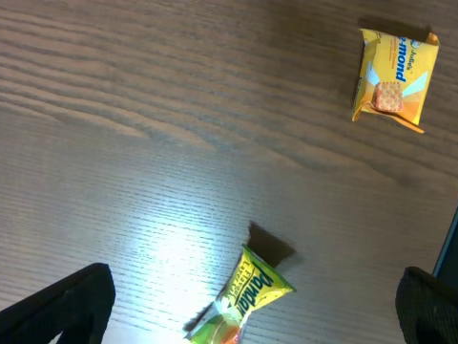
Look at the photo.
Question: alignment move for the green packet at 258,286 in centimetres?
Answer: right by 0.5 cm, down by 11.8 cm

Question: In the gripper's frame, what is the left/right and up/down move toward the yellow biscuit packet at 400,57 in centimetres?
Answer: right by 11.0 cm, up by 4.8 cm

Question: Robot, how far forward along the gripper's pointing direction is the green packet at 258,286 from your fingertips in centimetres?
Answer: roughly 11.2 cm

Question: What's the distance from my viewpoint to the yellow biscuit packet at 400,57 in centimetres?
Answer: roughly 23.0 cm

